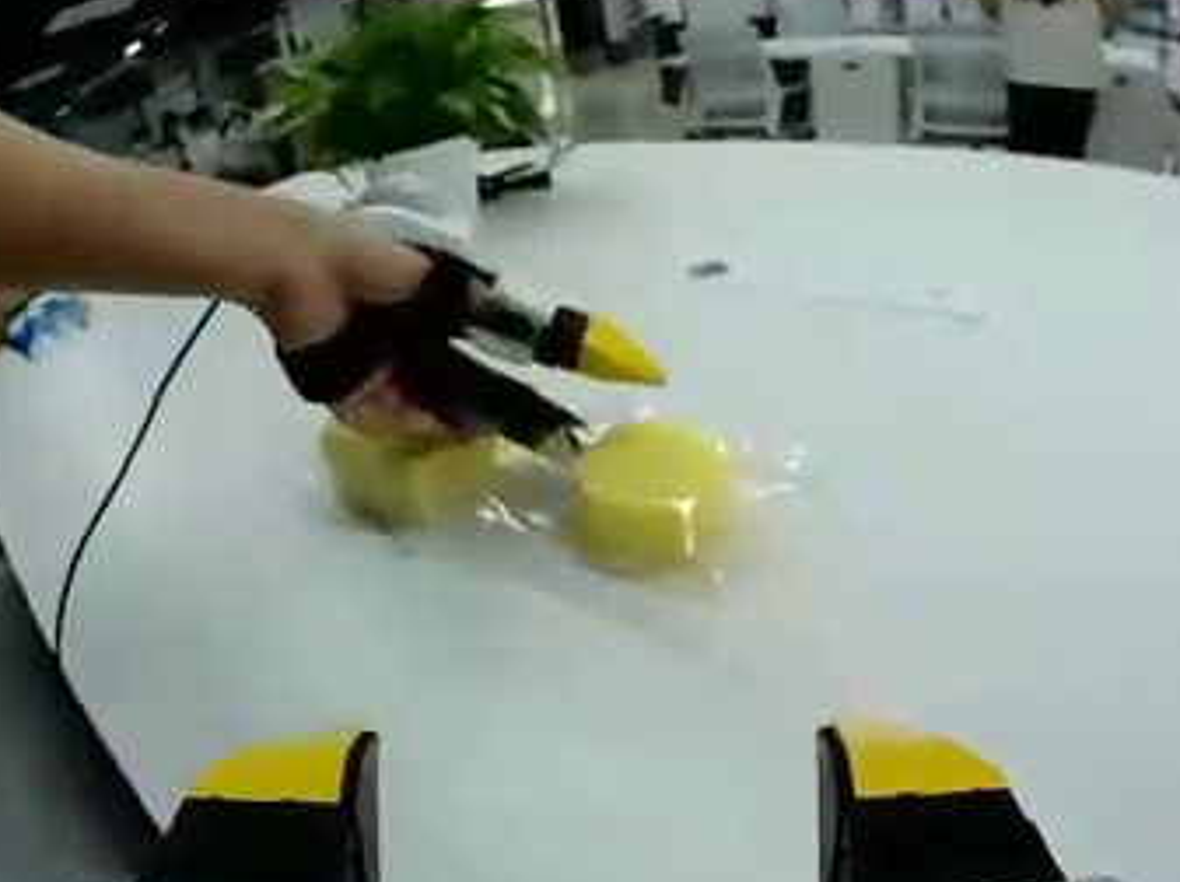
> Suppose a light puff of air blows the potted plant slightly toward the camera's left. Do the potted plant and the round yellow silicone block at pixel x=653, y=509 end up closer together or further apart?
further apart
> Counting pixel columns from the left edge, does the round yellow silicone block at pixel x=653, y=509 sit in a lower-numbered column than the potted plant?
no
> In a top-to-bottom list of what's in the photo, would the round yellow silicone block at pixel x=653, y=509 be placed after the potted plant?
yes
